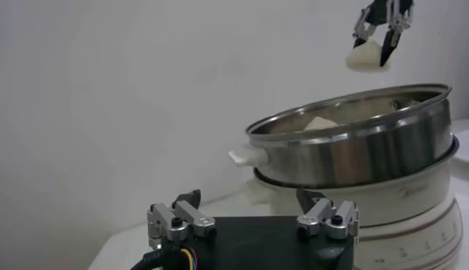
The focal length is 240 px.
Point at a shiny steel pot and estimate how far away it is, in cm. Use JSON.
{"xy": [390, 139], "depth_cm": 25.5}
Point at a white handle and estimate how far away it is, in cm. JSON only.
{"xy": [250, 155], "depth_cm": 34.3}
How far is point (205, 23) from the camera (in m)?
0.642
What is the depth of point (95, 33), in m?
0.594
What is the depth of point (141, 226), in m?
0.667
